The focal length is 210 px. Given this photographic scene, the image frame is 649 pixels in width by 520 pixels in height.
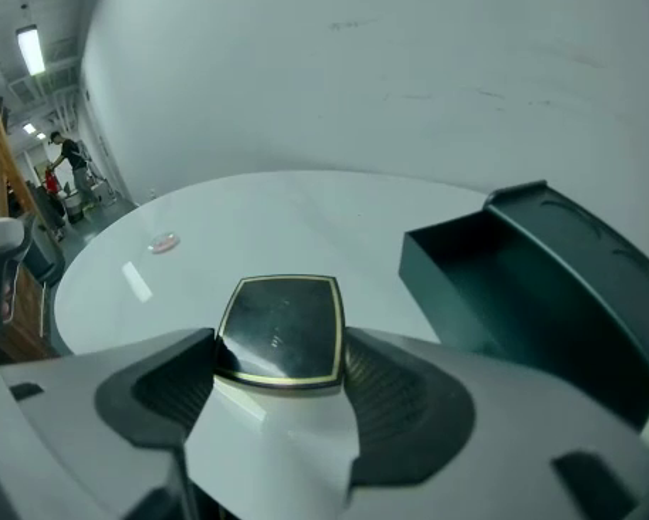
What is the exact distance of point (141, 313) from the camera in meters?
0.206

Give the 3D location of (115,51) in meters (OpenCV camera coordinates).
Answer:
(-1.284, -1.319, 0.541)

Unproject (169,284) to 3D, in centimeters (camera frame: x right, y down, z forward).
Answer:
(-20.5, 4.1, 24.2)

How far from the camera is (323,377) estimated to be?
88 millimetres

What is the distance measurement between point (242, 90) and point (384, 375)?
0.699m

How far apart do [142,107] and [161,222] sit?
1.119 m

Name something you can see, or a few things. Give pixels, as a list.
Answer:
- dark green box (548,277)

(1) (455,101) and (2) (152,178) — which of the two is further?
(2) (152,178)

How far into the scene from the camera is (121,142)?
1266 mm

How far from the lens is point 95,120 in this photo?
4.886ft

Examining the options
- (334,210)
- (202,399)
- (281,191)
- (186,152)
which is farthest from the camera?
(186,152)

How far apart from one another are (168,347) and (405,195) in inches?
15.93

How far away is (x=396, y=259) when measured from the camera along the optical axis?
10.47 inches

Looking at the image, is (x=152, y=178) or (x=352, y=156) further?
(x=152, y=178)

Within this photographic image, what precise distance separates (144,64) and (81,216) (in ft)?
11.226

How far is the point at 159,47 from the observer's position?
1.454ft

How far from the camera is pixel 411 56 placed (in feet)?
0.908

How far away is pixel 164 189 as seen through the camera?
3.987 ft
